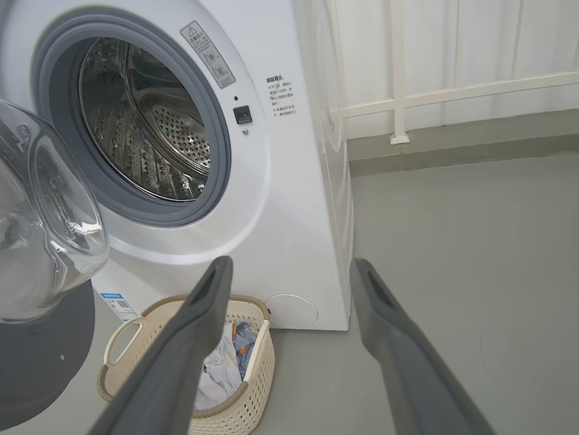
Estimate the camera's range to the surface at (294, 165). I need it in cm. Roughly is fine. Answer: ~40 cm
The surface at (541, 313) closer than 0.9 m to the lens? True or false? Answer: true
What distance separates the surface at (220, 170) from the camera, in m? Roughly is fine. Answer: ~0.44 m
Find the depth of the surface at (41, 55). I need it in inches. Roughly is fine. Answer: ~16 in
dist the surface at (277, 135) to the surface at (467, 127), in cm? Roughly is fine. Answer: ~107 cm
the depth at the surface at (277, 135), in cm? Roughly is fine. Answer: ~38 cm
